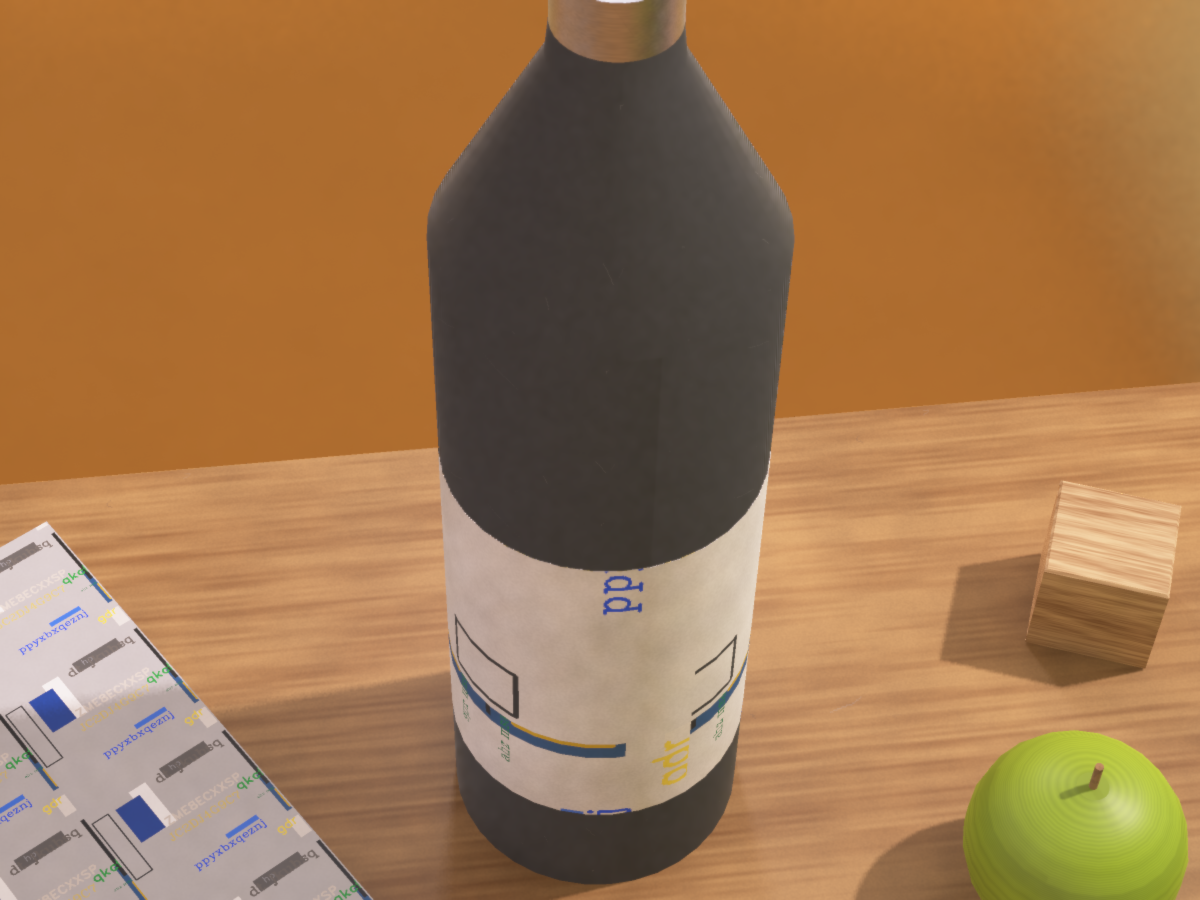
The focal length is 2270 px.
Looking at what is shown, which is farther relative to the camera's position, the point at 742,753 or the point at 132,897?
the point at 742,753

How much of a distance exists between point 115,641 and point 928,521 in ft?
0.91

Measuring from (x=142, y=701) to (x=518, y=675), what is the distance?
153 mm

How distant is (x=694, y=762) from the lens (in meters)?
0.66

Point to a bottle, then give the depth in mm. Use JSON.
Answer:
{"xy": [604, 442], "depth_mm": 536}

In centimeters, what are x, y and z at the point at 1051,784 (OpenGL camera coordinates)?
(12.9, -9.5, -64.8)

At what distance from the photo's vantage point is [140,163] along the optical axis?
1.07 m

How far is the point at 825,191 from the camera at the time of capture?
1.15 meters

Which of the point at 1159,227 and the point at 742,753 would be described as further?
the point at 1159,227

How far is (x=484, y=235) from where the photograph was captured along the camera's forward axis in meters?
0.52

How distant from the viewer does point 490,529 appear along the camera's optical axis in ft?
1.90

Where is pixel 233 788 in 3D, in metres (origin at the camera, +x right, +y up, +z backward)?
(-0.111, -0.103, -0.690)

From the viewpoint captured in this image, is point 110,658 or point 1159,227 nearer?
point 110,658

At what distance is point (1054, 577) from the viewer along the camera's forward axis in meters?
0.72

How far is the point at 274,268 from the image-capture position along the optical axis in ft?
3.73

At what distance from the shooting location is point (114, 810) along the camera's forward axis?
0.69 metres

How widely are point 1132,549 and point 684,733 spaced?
0.583 ft

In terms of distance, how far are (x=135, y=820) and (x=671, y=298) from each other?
0.895ft
